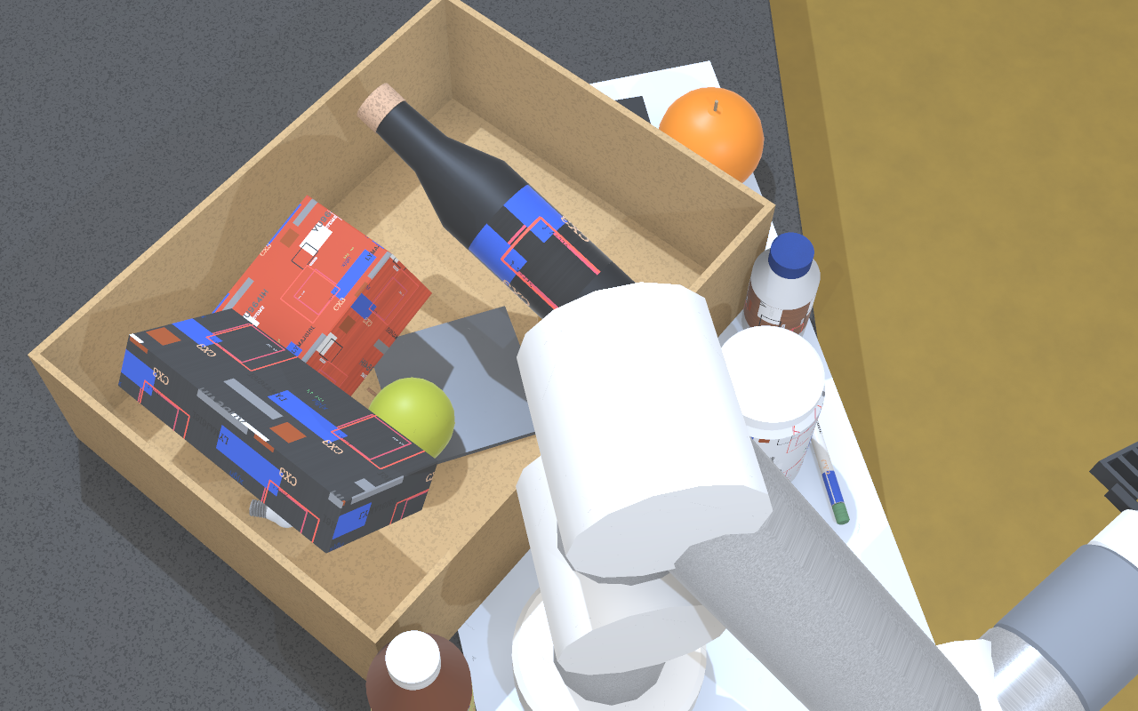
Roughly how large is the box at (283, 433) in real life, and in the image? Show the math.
Real size ≈ 19.8 cm
Edges: (144, 331), (399, 519)
Apparent size = sqrt((399 - 144)^2 + (519 - 331)^2) = 317 px
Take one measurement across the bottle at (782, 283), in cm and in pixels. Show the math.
Real size ≈ 4.7 cm
Edges: (750, 276), (816, 291)
Apparent size = sqrt((816 - 750)^2 + (291 - 276)^2) = 68 px
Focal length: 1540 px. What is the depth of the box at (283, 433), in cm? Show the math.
Depth = focal length * real size / apparent size = 1540 * 19.8 / 317 = 96.2 cm
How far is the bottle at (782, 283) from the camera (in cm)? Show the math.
Depth = focal length * real size / apparent size = 1540 * 4.7 / 68 = 106.4 cm
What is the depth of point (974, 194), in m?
2.124
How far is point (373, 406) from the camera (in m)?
1.034
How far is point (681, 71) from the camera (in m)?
1.253
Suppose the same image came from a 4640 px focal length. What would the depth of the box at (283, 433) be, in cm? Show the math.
Depth = focal length * real size / apparent size = 4640 * 19.8 / 317 = 289.8 cm
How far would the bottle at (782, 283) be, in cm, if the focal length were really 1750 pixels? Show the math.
Depth = focal length * real size / apparent size = 1750 * 4.7 / 68 = 121.0 cm
